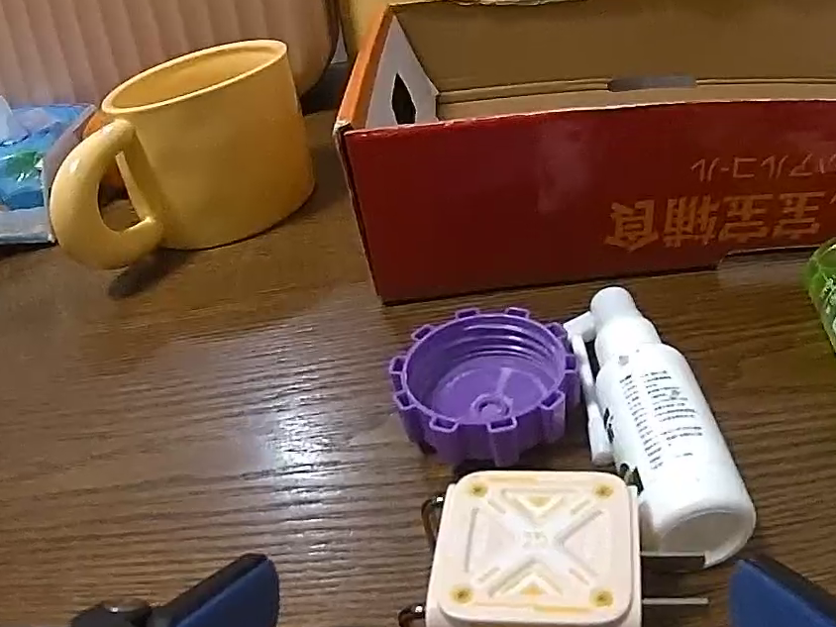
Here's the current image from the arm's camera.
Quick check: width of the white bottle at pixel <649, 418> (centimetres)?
The white bottle at pixel <649, 418> measures 3.3 centimeters across.
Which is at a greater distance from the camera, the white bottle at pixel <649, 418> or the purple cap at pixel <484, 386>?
Between the purple cap at pixel <484, 386> and the white bottle at pixel <649, 418>, the one that lies farther from the camera is the purple cap.
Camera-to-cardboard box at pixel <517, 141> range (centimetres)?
The range from the camera to the cardboard box at pixel <517, 141> is 23.3 centimeters.
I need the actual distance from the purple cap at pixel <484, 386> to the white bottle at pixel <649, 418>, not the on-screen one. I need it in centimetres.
Taking depth into account, the purple cap at pixel <484, 386> and the white bottle at pixel <649, 418> are 5.7 centimeters apart.
